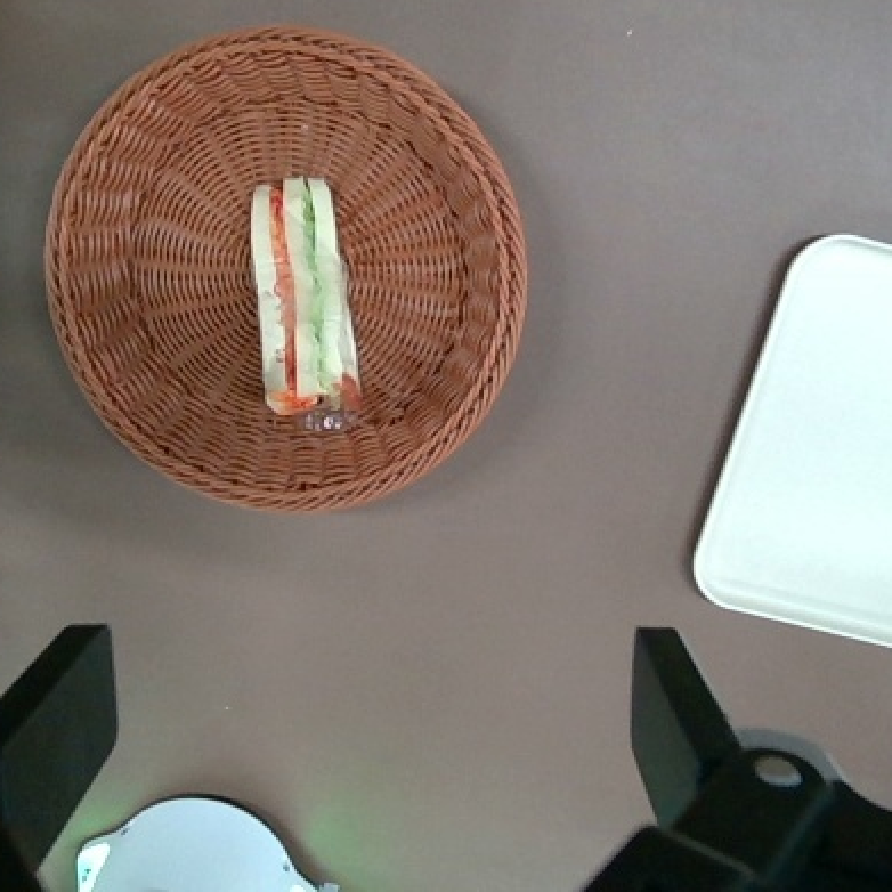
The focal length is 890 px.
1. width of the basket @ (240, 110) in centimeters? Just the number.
29.1
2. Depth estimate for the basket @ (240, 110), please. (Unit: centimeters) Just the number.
55.0
